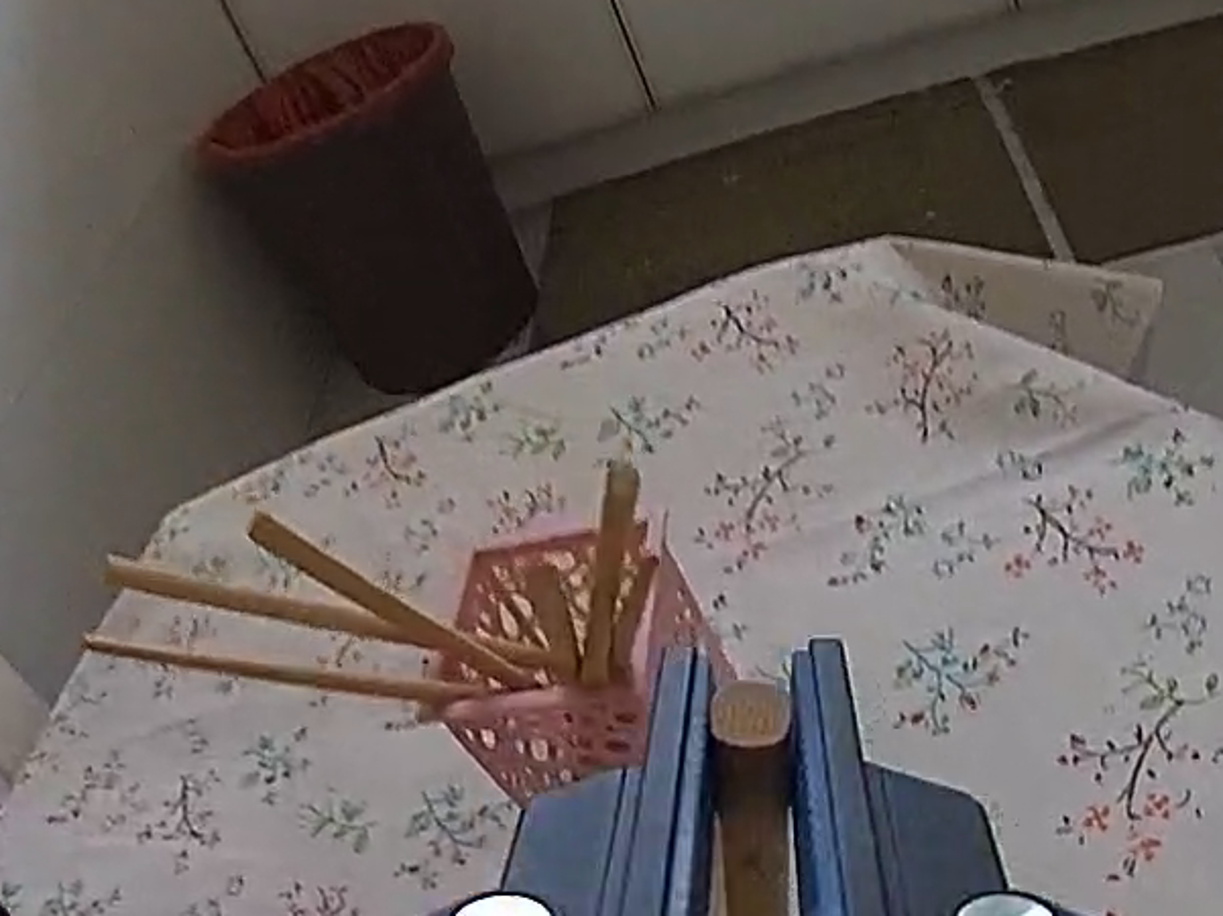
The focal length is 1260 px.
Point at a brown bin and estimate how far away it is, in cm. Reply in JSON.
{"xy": [351, 159], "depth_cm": 105.7}
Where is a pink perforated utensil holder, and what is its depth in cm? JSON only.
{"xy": [532, 739], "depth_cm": 39.1}
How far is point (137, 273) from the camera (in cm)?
100.8
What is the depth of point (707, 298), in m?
0.664
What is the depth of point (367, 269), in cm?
113.9
